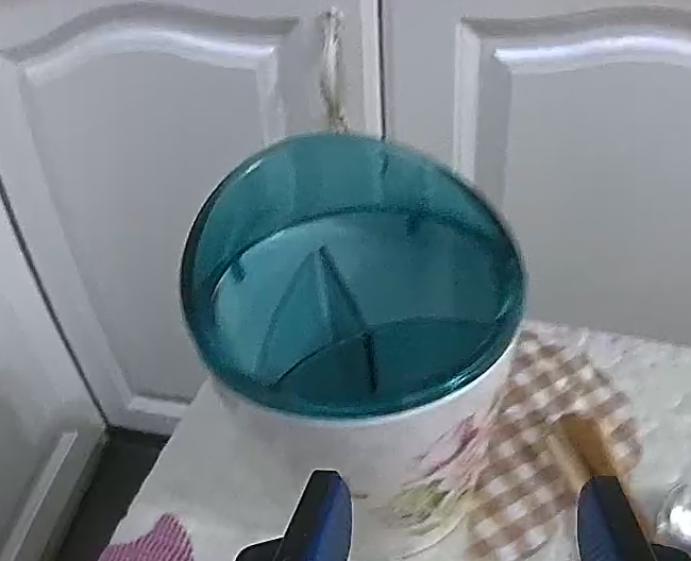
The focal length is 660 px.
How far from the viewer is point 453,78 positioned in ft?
1.60

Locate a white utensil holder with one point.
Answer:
[354, 324]

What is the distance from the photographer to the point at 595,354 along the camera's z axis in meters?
0.34

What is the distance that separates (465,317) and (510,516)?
4.07 inches

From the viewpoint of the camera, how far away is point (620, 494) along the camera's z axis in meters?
0.10

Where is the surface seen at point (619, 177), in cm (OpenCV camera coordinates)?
(22.1, -8.8, 50.0)

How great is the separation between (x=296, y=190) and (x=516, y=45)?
10.86 inches

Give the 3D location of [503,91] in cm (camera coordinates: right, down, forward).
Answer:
(11.8, -14.8, 48.4)

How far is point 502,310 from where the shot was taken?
214 millimetres

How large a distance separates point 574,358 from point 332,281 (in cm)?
15.3

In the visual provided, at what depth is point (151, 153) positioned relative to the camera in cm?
60.2

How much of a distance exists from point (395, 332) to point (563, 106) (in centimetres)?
32.3

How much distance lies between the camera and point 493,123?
1.649ft

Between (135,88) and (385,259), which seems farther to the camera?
(135,88)

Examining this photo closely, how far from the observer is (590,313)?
1.946 feet

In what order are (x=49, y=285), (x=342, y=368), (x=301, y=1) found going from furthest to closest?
(x=49, y=285)
(x=301, y=1)
(x=342, y=368)

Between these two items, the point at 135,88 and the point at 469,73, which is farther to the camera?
the point at 135,88

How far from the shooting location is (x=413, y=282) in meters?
0.27
